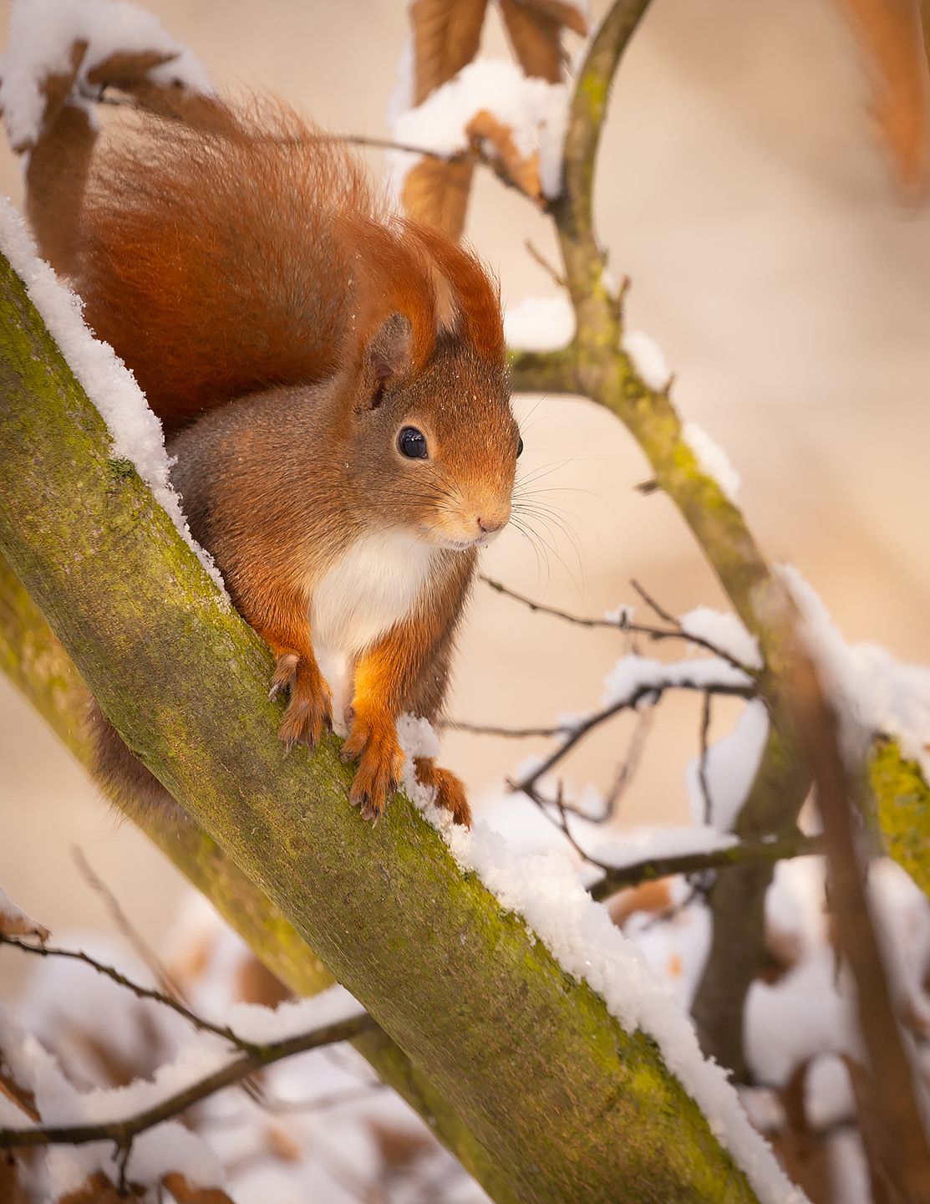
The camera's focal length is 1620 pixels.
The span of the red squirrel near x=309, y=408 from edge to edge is 10.1 centimetres.
